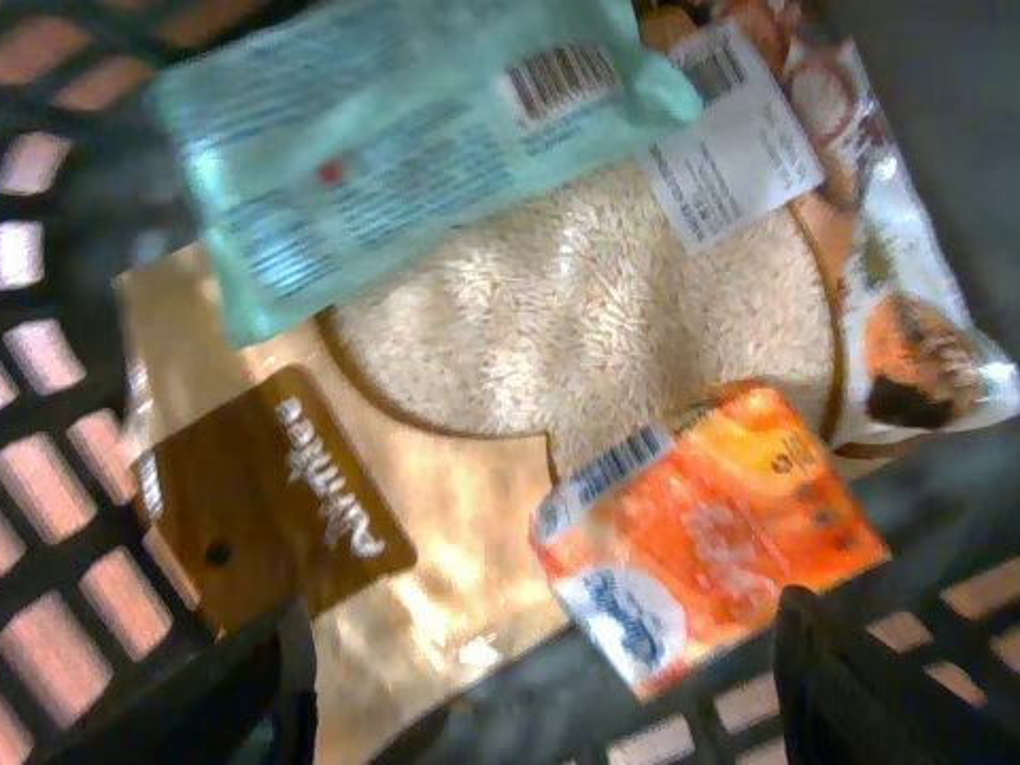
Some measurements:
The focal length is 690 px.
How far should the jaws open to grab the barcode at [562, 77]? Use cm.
1.2 centimetres

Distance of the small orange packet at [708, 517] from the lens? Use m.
0.161 metres

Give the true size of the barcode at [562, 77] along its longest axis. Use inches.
0.9 inches

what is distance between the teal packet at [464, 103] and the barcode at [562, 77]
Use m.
0.022 metres

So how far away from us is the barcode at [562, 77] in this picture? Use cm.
15.0 centimetres

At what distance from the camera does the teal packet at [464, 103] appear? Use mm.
152 millimetres

